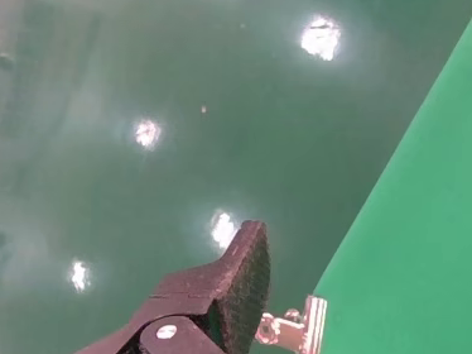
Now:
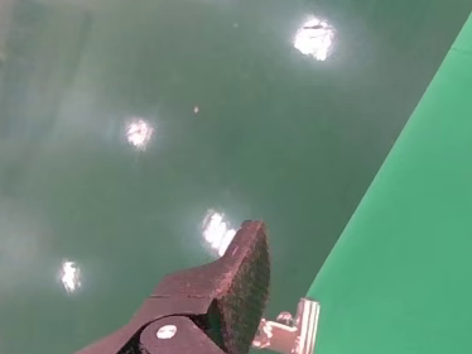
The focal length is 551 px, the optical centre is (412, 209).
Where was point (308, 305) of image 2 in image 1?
[315, 301]
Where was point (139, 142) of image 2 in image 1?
[147, 142]
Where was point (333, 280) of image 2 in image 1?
[340, 277]
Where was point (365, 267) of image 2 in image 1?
[371, 265]
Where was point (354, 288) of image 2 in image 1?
[360, 286]
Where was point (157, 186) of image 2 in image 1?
[165, 186]
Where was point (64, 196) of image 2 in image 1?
[74, 196]
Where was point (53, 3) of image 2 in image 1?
[62, 5]
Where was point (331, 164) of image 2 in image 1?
[337, 163]
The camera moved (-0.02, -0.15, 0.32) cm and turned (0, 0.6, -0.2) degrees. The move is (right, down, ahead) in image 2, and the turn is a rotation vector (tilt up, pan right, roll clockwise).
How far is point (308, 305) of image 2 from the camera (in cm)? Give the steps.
In image 1: (315, 301)
Lens distortion: small
With the camera's turn undone = (315, 301) rotated by (0, -0.6, 0.2) degrees = (309, 301)
Parallax in y = 301 - 305 = -4 px, too small to triangulate
Estimated depth ≈ 46.3 cm
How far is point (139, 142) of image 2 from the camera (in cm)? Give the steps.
In image 1: (147, 142)
Lens distortion: small
With the camera's turn undone = (147, 142) rotated by (0, -0.6, 0.2) degrees = (140, 141)
Parallax in x = 140 - 139 = 1 px, too small to triangulate
Estimated depth ≈ 64.9 cm
